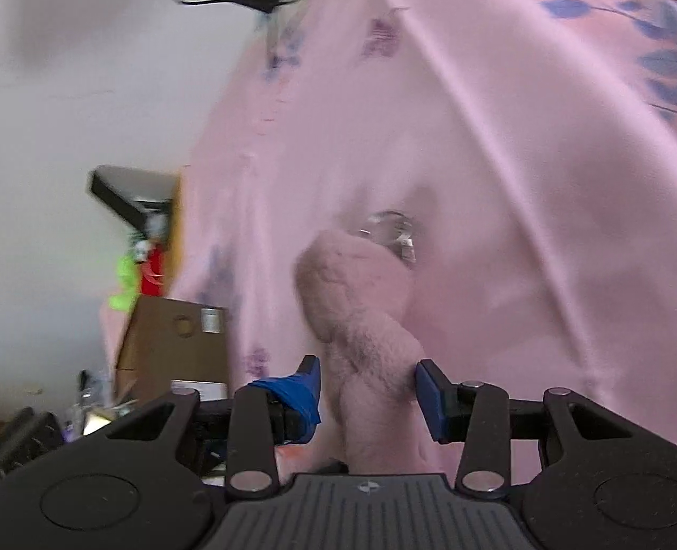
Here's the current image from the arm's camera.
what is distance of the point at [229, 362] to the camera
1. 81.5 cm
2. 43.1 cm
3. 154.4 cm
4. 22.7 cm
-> 2. 43.1 cm
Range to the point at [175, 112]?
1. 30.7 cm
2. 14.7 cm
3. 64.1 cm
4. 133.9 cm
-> 3. 64.1 cm
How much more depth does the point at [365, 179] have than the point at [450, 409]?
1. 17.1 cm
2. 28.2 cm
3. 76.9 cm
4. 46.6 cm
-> 1. 17.1 cm
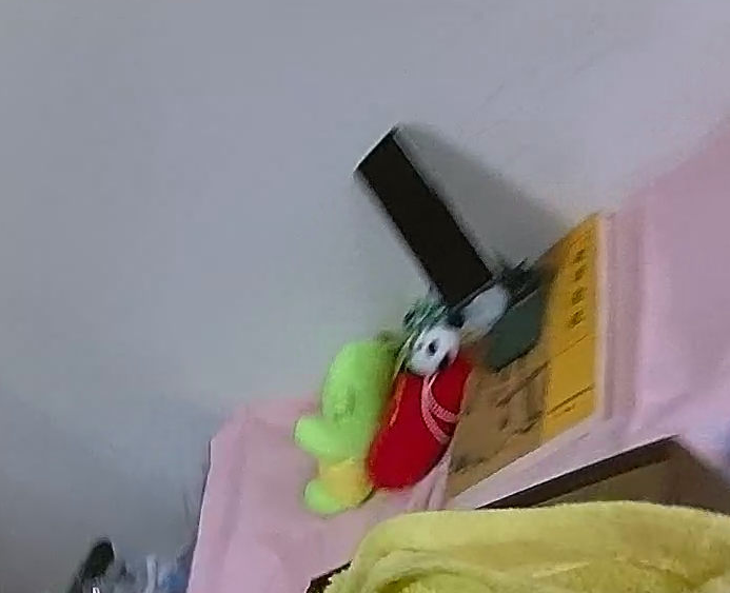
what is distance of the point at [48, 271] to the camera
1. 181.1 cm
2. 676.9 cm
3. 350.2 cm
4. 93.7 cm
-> 4. 93.7 cm
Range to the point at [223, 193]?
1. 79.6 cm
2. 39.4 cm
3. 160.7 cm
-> 1. 79.6 cm
